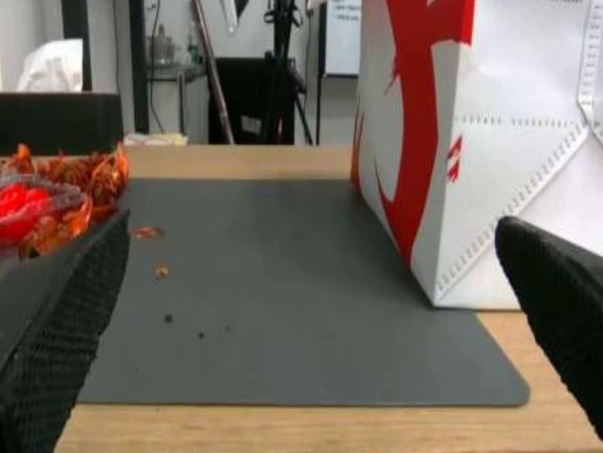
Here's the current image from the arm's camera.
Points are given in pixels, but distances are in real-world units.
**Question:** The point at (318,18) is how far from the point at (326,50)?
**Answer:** 15 centimetres

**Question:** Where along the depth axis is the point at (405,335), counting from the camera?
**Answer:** 28 centimetres

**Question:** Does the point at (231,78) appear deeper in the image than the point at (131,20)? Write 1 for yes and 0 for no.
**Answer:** 1

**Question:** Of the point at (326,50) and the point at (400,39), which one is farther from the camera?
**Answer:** The point at (326,50)

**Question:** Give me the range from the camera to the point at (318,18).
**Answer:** 259 centimetres

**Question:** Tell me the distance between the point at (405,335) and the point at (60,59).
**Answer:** 71 centimetres

